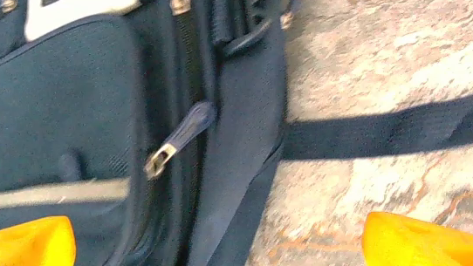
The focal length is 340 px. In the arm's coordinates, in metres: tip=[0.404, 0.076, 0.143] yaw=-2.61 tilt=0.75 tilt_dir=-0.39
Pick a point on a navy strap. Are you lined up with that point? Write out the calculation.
Navy strap: at (429, 127)
Going straight down, the gripper lands at: (321, 185)
Error right in the picture ≈ 0.058 m
Error up in the picture ≈ 0.031 m
Picture right, in the arm's axes = (cos(yaw), sin(yaw)) = (cos(-2.61), sin(-2.61)) = (-0.862, -0.507)
Picture up, in the arm's axes = (-sin(yaw), cos(yaw)) = (0.507, -0.862)
Move = error right · picture right + error up · picture up = 0.058 · (-0.862, -0.507) + 0.031 · (0.507, -0.862) = (-0.034, -0.056) m
New position = tip + move = (0.404, 0.076) + (-0.034, -0.056) = (0.370, 0.020) m
Distance to move = √((-0.034)² + (-0.056)²) = 0.066 m
Lined up (within 0.02 m)? 0.066 ≥ 0.02, so no
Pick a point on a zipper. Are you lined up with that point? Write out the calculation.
Zipper: at (201, 117)
Going straight down, the gripper lands at: (321, 185)
Error right in the picture ≈ -0.042 m
Error up in the picture ≈ 0.037 m
Picture right, in the arm's axes = (cos(yaw), sin(yaw)) = (cos(-2.61), sin(-2.61)) = (-0.862, -0.507)
Picture up, in the arm's axes = (-sin(yaw), cos(yaw)) = (0.507, -0.862)
Move = error right · picture right + error up · picture up = -0.042 · (-0.862, -0.507) + 0.037 · (0.507, -0.862) = (0.055, -0.011) m
New position = tip + move = (0.404, 0.076) + (0.055, -0.011) = (0.459, 0.065) m
Distance to move = √(0.055² + (-0.011)²) = 0.056 m
Lined up (within 0.02 m)? 0.056 ≥ 0.02, so no
